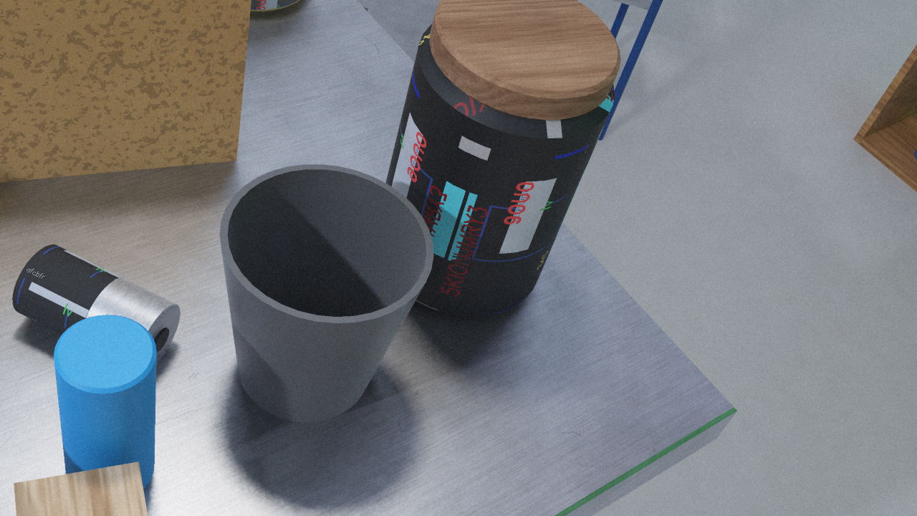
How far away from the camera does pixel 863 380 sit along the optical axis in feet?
5.263

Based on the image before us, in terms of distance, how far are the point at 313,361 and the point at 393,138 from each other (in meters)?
0.213

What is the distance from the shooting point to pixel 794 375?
1.579 meters

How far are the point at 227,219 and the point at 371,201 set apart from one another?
0.214 ft

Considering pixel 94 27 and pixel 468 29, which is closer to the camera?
pixel 468 29

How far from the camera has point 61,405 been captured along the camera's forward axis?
36.4 cm

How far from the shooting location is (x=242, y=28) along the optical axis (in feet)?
1.588

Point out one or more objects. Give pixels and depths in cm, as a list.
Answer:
- cup (323, 269): 46.6 cm
- battery (88, 292): 43.1 cm

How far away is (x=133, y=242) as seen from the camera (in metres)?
0.495

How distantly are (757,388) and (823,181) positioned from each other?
556 mm

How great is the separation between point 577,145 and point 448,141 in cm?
5.4

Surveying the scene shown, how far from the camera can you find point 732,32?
220.3cm

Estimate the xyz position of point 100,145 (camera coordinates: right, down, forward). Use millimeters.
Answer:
(-175, -55, 506)

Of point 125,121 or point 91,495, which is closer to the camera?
point 91,495

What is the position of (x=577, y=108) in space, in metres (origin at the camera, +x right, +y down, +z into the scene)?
(0.048, -0.060, 0.419)

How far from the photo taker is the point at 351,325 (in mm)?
383

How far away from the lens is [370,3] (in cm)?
196.7

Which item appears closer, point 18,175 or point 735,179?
point 18,175
